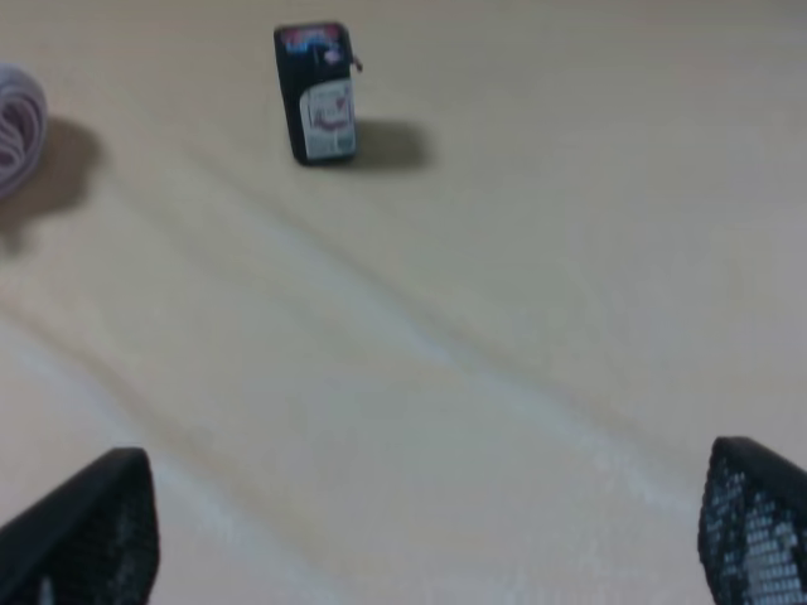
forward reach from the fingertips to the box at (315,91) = 365 millimetres
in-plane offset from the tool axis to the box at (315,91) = left: 44 millimetres; up: 15 millimetres
